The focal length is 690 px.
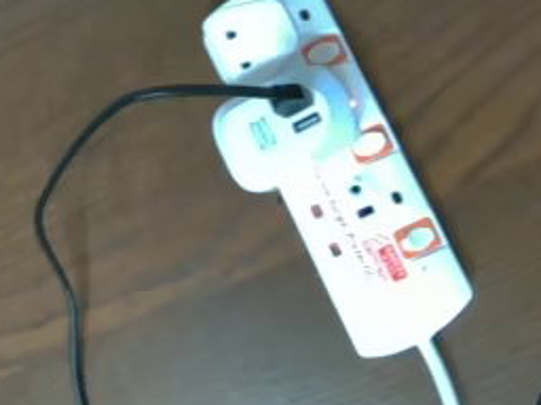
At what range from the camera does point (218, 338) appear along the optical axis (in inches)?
15.86

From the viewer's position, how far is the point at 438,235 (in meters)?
0.364

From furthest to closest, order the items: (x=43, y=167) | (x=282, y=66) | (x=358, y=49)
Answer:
(x=43, y=167) > (x=358, y=49) > (x=282, y=66)

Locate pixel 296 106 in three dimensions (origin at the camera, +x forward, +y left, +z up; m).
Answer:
(0.335, -0.011, 0.046)

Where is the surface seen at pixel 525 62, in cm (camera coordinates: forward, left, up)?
(38.0, -13.1, 7.4)

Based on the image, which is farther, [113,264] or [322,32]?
[113,264]

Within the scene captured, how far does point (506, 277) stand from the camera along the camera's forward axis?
37.9 centimetres

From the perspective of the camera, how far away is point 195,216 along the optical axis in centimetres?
40.7

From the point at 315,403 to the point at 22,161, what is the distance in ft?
0.766

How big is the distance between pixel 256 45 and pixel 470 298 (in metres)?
0.176

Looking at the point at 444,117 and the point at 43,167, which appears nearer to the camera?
the point at 444,117

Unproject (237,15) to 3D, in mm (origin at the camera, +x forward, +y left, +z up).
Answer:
(373, 19, 102)

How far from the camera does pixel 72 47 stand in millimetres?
421

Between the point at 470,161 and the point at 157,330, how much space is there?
0.201 metres

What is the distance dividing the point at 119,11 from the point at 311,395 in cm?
25.6

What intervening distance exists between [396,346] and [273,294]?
0.244ft

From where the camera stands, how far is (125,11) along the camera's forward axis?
416 millimetres

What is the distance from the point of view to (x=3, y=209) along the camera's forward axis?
427 mm

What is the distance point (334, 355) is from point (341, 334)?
0.012m

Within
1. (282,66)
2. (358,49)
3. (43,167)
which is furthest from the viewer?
(43,167)

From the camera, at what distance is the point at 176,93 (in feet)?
1.321

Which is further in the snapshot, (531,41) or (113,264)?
(113,264)

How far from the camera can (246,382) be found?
40.0 centimetres
